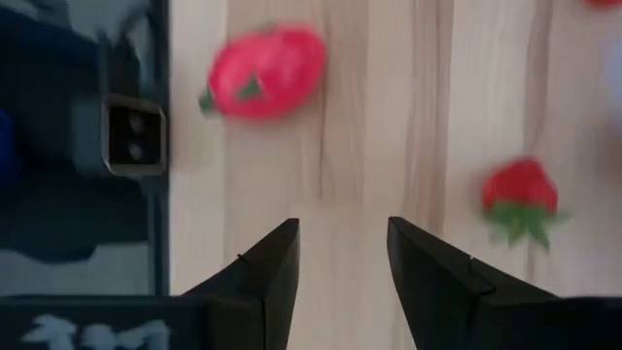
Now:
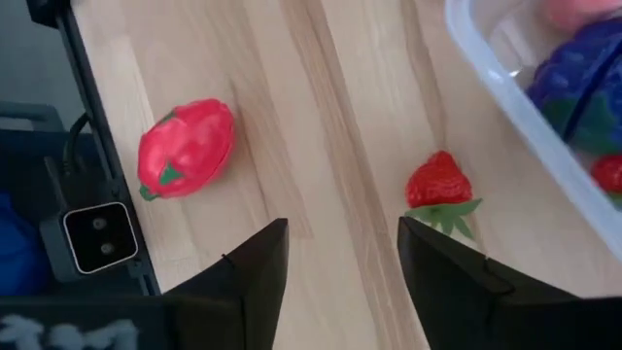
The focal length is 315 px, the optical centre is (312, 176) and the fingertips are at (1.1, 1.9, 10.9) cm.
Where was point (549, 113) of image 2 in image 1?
out of view
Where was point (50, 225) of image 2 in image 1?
[89, 104]
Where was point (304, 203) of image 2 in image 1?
[364, 166]
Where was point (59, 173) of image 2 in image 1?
[107, 54]
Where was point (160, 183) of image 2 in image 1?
[234, 98]
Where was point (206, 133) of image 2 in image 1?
[297, 62]
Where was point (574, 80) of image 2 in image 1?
out of view
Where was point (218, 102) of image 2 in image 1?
[315, 36]
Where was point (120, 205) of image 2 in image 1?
[159, 112]
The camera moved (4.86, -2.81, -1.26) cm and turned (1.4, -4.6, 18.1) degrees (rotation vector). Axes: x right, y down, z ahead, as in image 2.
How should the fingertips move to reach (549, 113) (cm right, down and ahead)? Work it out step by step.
In image 1: out of view, so can't triangulate
Depth by eye ~ 12.4 cm
Right of the camera ~ 9.5 cm
Down from the camera ~ -2.5 cm
From the fingertips = (right, down, depth) - fingertips = (9.5, -2.5, 12.4) - (1.1, 1.9, 10.9) = (8.4, -4.4, 1.5) cm
Between the fingers? no
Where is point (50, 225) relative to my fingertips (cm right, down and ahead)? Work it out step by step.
In image 1: (89, 104)
Lens distortion: small
With the camera's turn undone = (89, 104) rotated by (-1.4, 4.6, -18.1) degrees = (116, 180)
Disparity in x = 116 - 50 = 66 px
Pixels from centre = 116 - 312 = -196 px
Depth = (focal length * move right - pixels from centre * move ahead) / disparity = (315 * 4.86 - (-196) * (-1.26)) / 66 = (1530.9 - 246.96) / 66 = 1283.94 / 66 = 19.5 cm
Right of the camera ~ -16.5 cm
Down from the camera ~ 3.0 cm
From the fingertips = (right, down, depth) - fingertips = (-16.5, 3.0, 19.5) - (1.1, 1.9, 10.9) = (-17.6, 1.1, 8.6) cm
Between the fingers? no
